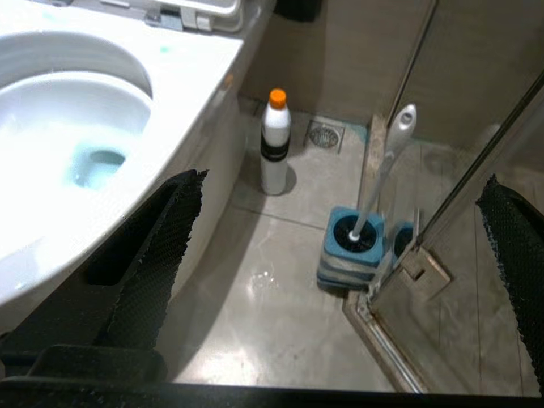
Say how far point [338, 79] is from point [393, 265].
(A) 558 millimetres (B) 902 millimetres
-> A
depth of point [8, 133]
(A) 579 millimetres (B) 1171 millimetres
-> A
Compute the depth of point [394, 348] in camera coordinates.
(A) 1322 millimetres (B) 657 millimetres
-> B
How far is point [338, 79] from where the picture was taken?
(A) 1325 millimetres (B) 925 millimetres (C) 646 millimetres
-> B
Tell me the distance from the viewpoint to point [151, 40].
(A) 922 millimetres (B) 532 millimetres (C) 307 millimetres
-> B
I want to know how far point [393, 265] is from the camera.
(A) 995 millimetres (B) 550 millimetres (C) 1802 millimetres (D) 3261 millimetres
-> B
